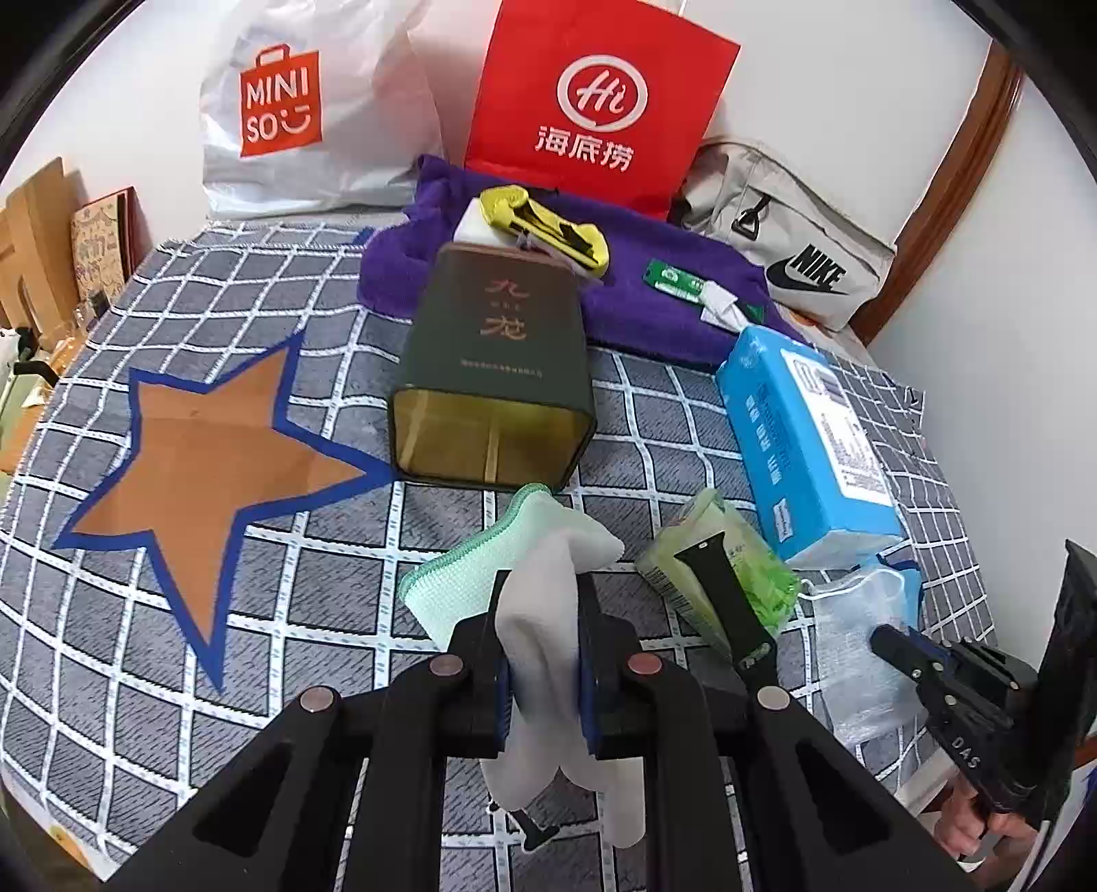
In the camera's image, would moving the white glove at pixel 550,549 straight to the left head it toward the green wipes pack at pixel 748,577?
no
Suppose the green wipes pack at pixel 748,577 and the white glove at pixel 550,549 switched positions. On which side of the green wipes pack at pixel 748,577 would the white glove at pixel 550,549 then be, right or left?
right
